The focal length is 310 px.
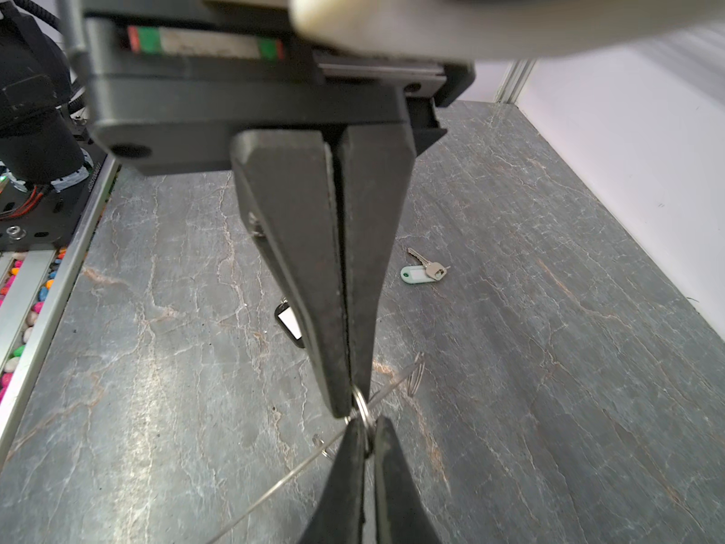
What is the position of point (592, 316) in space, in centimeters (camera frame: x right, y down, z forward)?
(27.2, 4.9, 35.9)

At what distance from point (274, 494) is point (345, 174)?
0.229m

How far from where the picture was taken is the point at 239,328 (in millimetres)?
283

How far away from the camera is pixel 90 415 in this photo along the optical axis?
23.0 centimetres

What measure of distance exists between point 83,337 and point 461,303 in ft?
1.158

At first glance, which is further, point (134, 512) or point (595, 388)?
point (595, 388)

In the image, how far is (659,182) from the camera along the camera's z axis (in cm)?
44.9

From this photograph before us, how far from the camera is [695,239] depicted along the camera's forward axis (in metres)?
0.414

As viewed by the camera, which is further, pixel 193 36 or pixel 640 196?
pixel 640 196

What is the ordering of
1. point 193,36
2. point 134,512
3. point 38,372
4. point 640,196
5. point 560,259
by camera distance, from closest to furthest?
point 193,36 → point 134,512 → point 38,372 → point 560,259 → point 640,196

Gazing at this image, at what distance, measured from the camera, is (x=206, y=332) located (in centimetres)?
27.6

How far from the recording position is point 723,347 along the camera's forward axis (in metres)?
0.364

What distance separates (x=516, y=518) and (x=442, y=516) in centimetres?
5.9

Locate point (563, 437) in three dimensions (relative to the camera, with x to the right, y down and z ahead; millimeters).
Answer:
(179, 138, 274)

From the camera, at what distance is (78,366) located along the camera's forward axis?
9.70 inches

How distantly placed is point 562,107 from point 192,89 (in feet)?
2.403

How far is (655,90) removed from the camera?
44.6cm

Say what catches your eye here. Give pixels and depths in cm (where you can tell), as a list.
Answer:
- white-tagged key [422,274]: 34.9 cm
- small split ring [360,405]
- black-tagged key [289,322]
